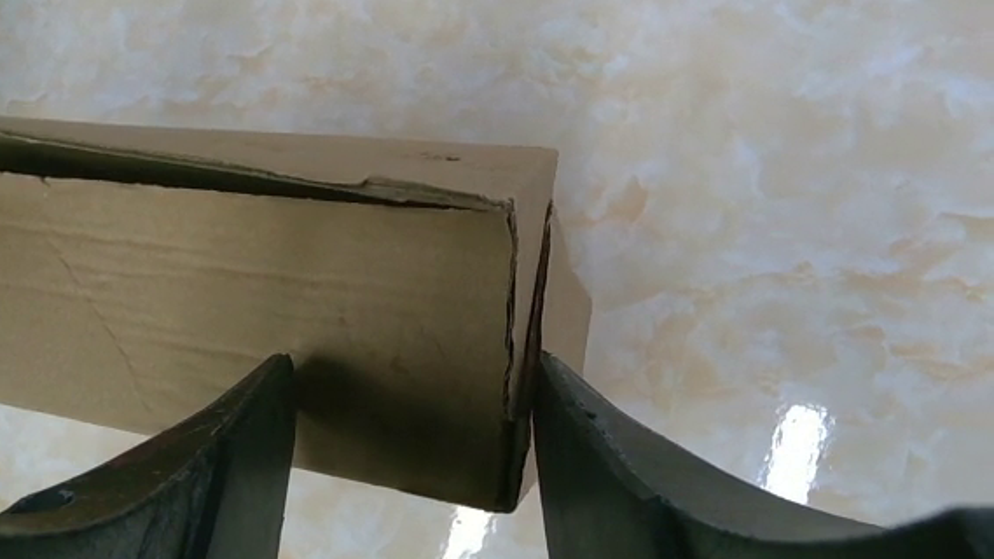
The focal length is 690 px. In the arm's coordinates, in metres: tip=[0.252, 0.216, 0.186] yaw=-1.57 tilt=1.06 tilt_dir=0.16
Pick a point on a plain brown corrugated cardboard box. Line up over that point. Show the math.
Plain brown corrugated cardboard box: pixel (98, 273)
Spot straight below the gripper: (417, 371)
Offset right in the image: about -0.078 m
Offset up in the image: about 0.023 m
Image right, in the arm's axes = (cos(yaw), sin(yaw)) = (cos(-1.57), sin(-1.57)) = (0.001, -1.000)
Image up, in the arm's axes = (-sin(yaw), cos(yaw)) = (1.000, 0.001)
Move = offset right * image right + offset up * image up = -0.078 * (0.001, -1.000) + 0.023 * (1.000, 0.001) = (0.023, 0.078) m
New position = tip + move = (0.252, 0.216) + (0.023, 0.078) = (0.275, 0.294) m
Distance to move = sqrt(0.023^2 + 0.078^2) = 0.081 m
Lined up to begin with (within 0.02 m)? 0.081 >= 0.02, so no
